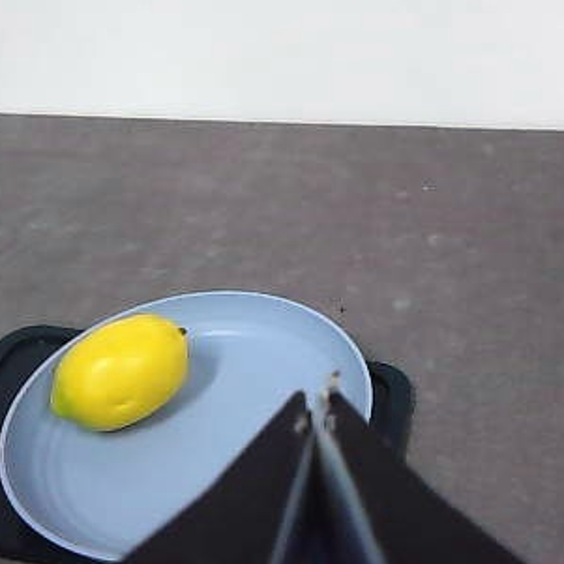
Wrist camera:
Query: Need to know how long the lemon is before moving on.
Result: Looks like 7.9 centimetres.
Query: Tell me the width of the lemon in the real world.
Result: 5.4 centimetres, roughly.
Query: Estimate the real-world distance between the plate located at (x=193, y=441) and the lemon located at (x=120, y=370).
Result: My estimate is 5.7 centimetres.
